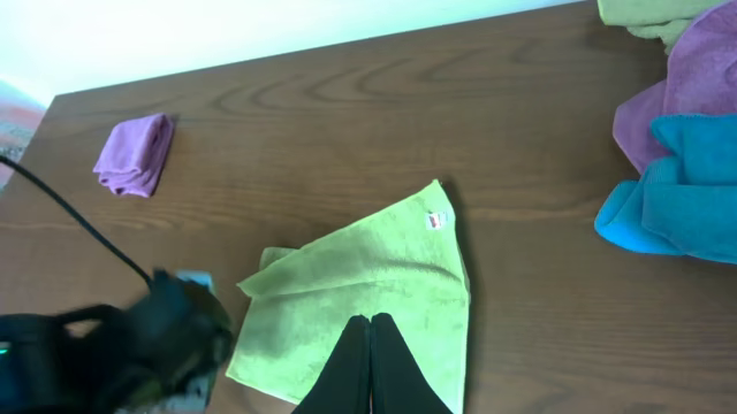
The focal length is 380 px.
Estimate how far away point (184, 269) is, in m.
0.565
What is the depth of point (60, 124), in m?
0.840
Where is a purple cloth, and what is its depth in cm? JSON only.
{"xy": [131, 160], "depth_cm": 63.5}
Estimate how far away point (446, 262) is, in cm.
44.8
